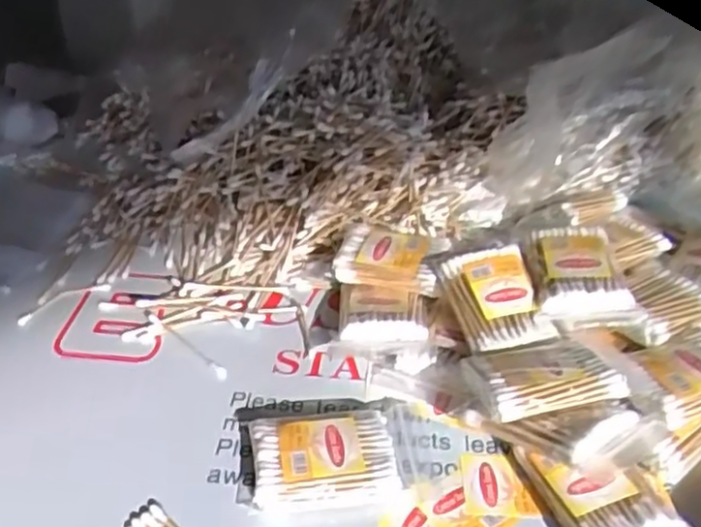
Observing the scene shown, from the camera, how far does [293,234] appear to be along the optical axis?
540mm

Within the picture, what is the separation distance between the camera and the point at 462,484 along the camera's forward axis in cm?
38.7

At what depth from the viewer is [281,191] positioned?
0.565 metres

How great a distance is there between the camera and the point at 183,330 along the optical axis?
483 millimetres

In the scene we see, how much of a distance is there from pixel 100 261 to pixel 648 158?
1.452 ft

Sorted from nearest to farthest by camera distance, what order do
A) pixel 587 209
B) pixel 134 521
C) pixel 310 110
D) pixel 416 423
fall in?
pixel 134 521
pixel 416 423
pixel 587 209
pixel 310 110

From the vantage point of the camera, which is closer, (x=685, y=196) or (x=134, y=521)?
(x=134, y=521)

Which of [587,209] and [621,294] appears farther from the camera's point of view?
[587,209]

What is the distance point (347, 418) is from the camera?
0.402 metres

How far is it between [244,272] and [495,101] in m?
0.274

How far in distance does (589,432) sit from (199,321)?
262 millimetres

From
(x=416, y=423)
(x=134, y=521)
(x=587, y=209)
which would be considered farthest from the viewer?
(x=587, y=209)

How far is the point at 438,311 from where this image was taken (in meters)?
0.486

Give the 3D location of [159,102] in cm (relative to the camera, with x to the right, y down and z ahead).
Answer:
(-17.1, -14.4, 63.5)

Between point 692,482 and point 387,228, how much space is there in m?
0.254

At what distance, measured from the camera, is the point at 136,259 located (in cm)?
54.2

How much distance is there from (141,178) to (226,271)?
149mm

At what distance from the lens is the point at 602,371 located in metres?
0.391

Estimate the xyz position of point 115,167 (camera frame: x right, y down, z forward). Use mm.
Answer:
(-206, -85, 624)

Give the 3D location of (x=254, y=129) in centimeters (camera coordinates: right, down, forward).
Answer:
(-8.1, -11.2, 59.5)

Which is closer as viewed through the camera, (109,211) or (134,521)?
(134,521)

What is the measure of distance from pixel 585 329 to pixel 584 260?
0.047m

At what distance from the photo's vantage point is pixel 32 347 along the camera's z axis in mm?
471
